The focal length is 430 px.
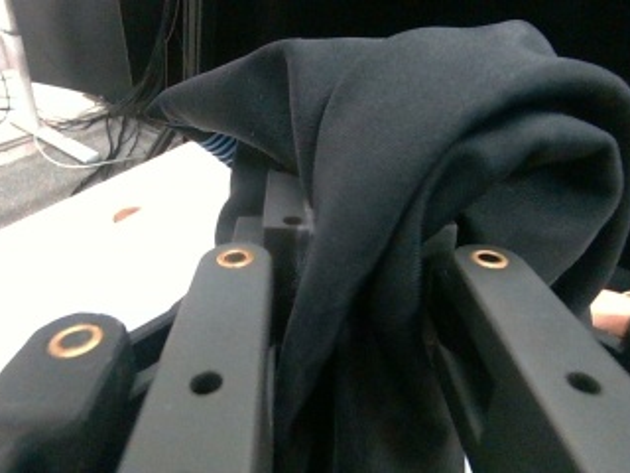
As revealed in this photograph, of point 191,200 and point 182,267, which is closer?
point 182,267

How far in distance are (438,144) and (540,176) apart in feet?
0.10

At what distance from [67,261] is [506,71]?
17.99 inches

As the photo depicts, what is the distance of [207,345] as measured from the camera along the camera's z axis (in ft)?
0.20

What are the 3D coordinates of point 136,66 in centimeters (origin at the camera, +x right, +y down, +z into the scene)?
(-72.2, -69.1, 170.3)

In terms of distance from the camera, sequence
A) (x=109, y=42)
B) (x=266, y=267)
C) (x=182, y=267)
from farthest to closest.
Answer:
1. (x=109, y=42)
2. (x=182, y=267)
3. (x=266, y=267)

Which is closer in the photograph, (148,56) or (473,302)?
(473,302)

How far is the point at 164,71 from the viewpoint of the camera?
1695mm

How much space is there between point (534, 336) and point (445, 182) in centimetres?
3.4

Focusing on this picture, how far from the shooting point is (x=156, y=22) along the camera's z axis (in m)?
1.58

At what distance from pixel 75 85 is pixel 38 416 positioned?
2.11 m

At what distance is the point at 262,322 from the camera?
6.6 centimetres

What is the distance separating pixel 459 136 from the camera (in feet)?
0.26

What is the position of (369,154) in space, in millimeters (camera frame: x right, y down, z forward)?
(11, -16, 83)

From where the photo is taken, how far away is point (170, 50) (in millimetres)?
1639

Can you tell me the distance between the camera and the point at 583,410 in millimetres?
51

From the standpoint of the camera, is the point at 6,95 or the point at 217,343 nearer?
the point at 217,343

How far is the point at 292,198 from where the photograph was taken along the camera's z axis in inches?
4.15

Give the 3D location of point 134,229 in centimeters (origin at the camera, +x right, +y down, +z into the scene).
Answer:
(-20.7, -0.8, 48.5)

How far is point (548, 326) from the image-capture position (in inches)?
2.55

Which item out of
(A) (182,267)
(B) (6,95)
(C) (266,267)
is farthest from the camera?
(B) (6,95)

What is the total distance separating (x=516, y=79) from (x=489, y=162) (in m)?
0.02
